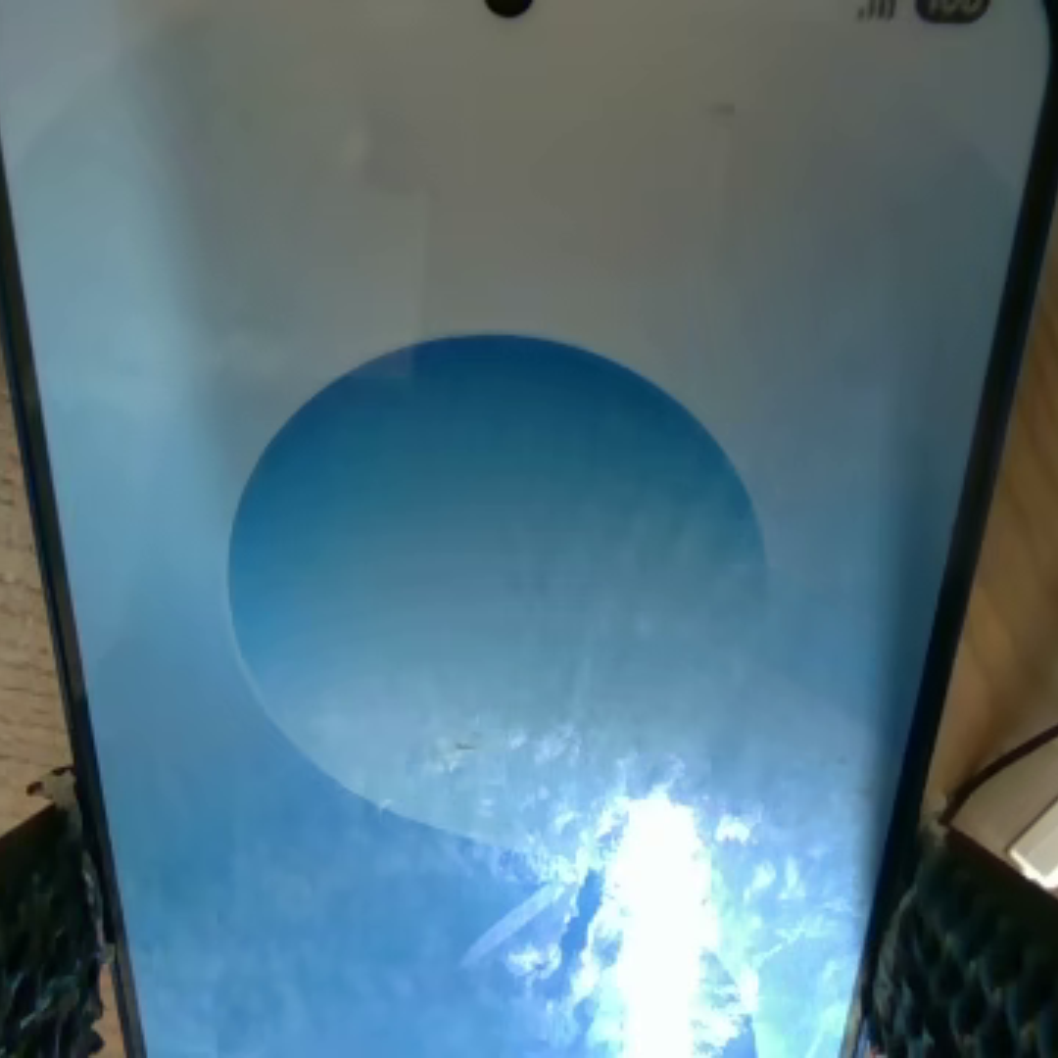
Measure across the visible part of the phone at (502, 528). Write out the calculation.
True span ≈ 7.6 cm
Edge pixels: (36, 528), (980, 528)
Apparent span = 980 - 36 = 944 px
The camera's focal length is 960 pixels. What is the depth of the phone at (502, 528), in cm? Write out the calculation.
Distance from the camera = focal length × true span / apparent span = 960 × 7.6 / 944 = 7.7 cm
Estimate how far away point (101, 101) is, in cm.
6.7
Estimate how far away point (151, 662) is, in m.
0.08
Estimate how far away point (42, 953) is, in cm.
8.5
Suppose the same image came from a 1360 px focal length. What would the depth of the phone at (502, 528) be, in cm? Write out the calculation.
Distance from the camera = focal length × true span / apparent span = 1360 × 7.6 / 944 = 10.9 cm
